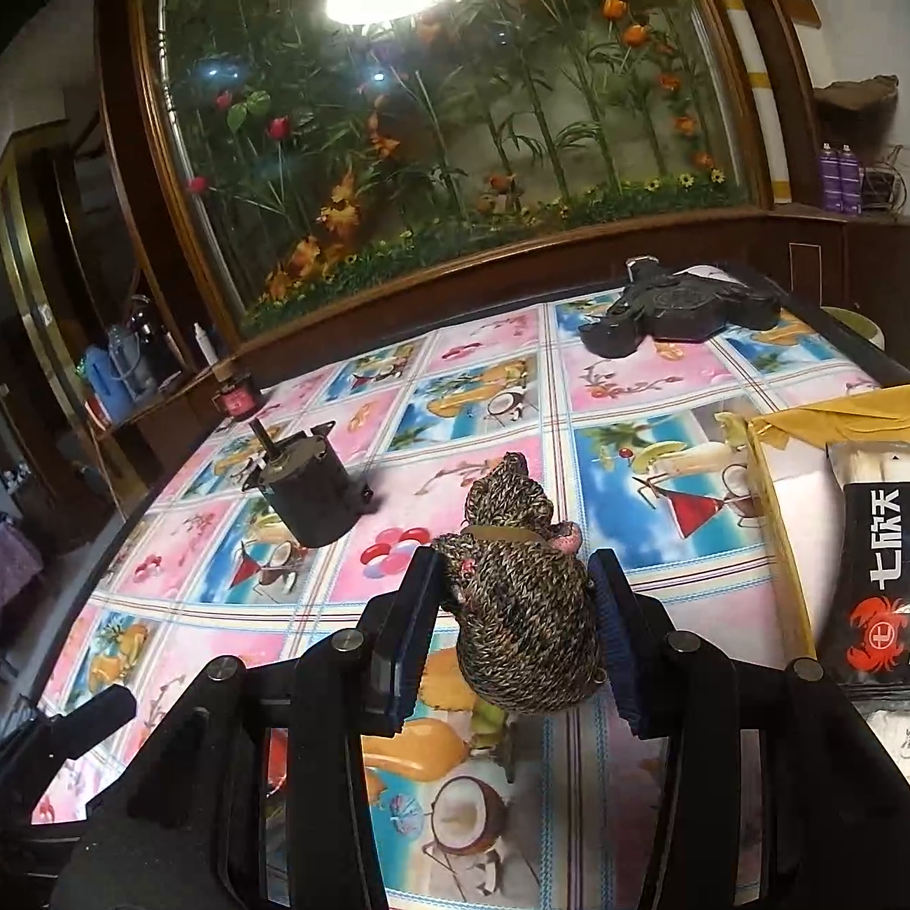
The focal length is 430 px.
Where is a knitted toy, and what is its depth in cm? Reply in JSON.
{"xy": [519, 595], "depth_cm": 9.9}
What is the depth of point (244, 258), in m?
1.15
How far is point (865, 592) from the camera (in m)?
0.11
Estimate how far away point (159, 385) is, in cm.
121.6
